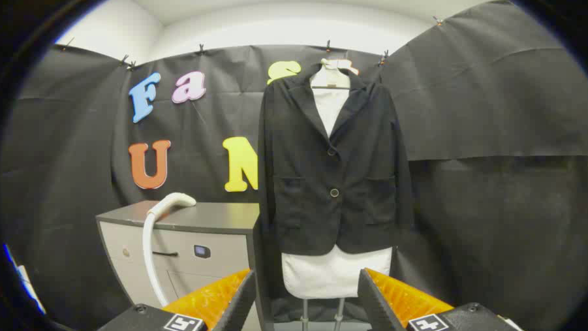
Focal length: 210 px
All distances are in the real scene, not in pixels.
**I want to know how far the spot at pixel [468, 117] is from the spot at pixel [183, 58].**
156.7 cm

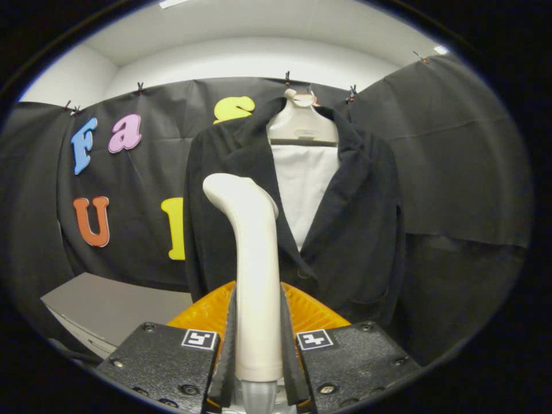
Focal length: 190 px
**I want to know how far the spot at pixel [187, 137] is from the spot at pixel [218, 294].**
78.0 cm

